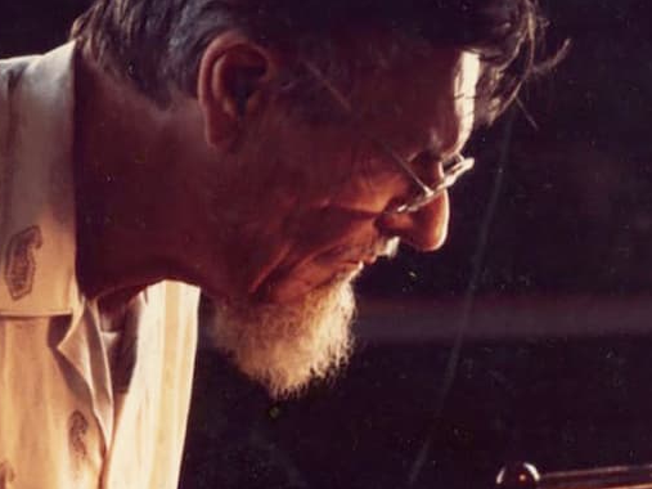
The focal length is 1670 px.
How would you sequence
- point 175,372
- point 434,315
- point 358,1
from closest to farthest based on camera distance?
point 358,1, point 175,372, point 434,315

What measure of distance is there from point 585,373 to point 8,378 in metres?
1.42

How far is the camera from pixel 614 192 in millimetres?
2470

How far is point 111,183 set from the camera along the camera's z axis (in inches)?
55.6

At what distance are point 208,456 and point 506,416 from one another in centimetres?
46

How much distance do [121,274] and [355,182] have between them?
22 centimetres

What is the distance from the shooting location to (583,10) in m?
2.49

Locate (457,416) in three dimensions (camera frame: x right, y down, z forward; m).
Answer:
(0.20, 0.27, 2.59)

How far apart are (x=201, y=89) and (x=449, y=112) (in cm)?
20

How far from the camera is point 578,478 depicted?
118 centimetres

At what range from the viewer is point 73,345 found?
54.9 inches

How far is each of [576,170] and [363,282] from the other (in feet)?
1.18

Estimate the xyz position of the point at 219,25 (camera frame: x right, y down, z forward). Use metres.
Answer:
(-0.08, -0.17, 1.34)

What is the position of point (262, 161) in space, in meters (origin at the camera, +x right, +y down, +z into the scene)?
(-0.05, -0.07, 1.37)

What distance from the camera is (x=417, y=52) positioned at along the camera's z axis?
1.33 meters

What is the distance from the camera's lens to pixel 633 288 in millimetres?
2448

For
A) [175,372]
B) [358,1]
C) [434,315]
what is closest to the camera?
[358,1]

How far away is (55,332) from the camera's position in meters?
1.37

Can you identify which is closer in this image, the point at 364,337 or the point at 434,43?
the point at 434,43

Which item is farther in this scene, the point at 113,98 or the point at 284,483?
the point at 284,483

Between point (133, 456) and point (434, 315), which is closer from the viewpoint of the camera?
point (133, 456)

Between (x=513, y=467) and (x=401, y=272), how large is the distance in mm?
1297

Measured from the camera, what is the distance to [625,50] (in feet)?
8.28
